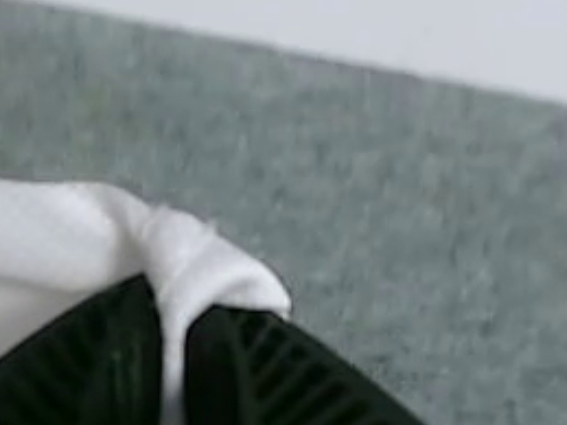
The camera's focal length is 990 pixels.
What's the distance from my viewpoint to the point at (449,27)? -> Around 42 cm.
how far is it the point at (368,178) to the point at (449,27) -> Around 8 cm.
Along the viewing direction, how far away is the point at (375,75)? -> Around 46 cm.
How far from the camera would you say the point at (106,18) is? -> Around 45 cm.
